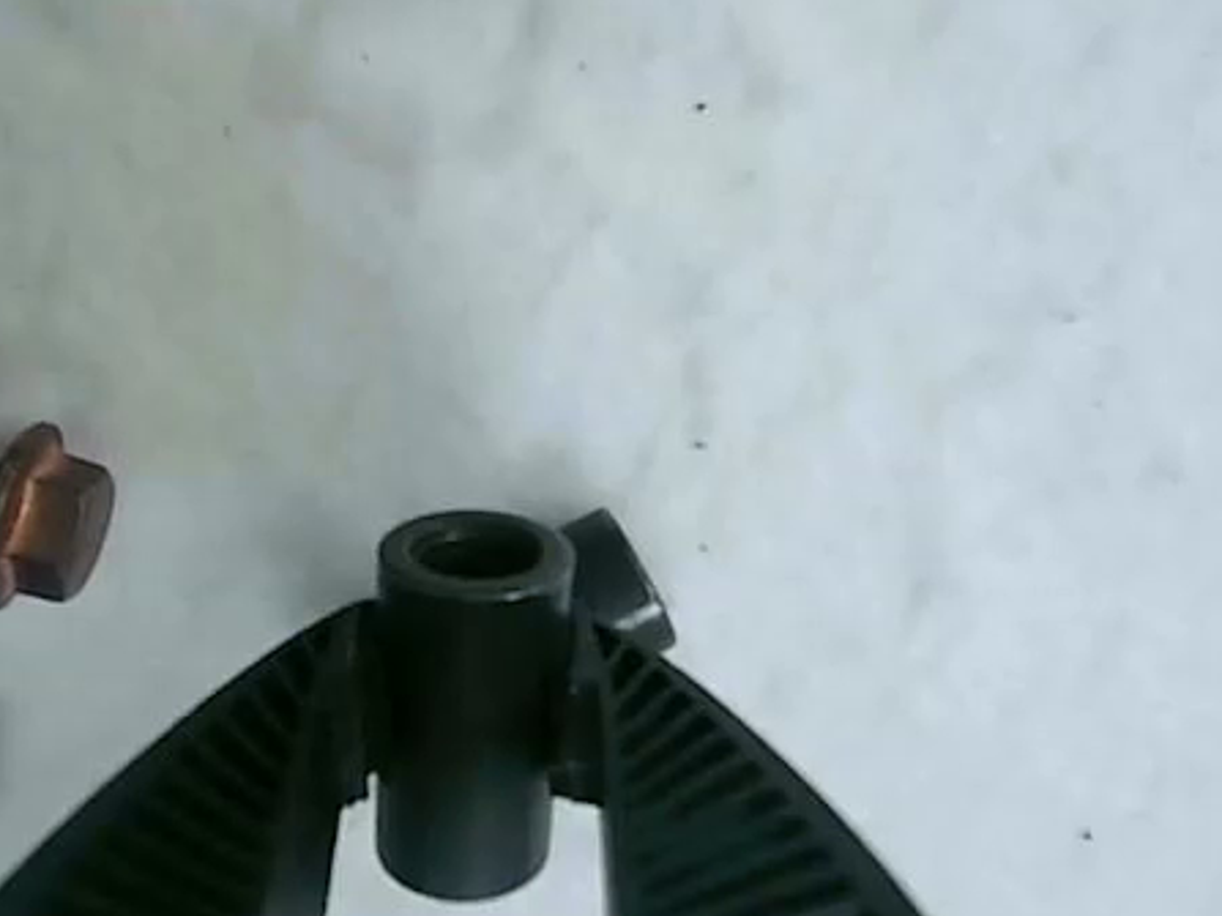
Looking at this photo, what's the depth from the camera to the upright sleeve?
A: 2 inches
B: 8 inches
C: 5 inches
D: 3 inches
C
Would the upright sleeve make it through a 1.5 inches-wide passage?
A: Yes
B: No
A
